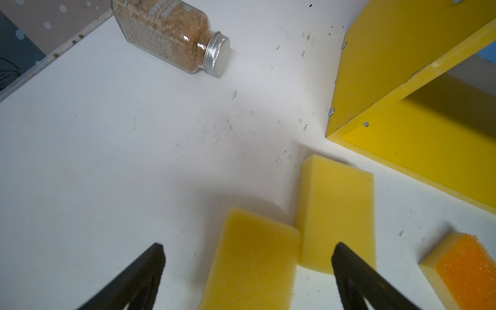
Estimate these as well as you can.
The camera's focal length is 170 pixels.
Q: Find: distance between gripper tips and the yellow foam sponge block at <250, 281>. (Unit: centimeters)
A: Something like 6.6cm.
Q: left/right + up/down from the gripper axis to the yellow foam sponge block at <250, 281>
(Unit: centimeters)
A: It's 0.4cm right and 6.2cm down in the gripper's frame.
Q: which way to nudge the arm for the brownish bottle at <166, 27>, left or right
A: Left, no doubt.
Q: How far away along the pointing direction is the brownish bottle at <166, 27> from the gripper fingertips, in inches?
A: Around 5.8in forward.
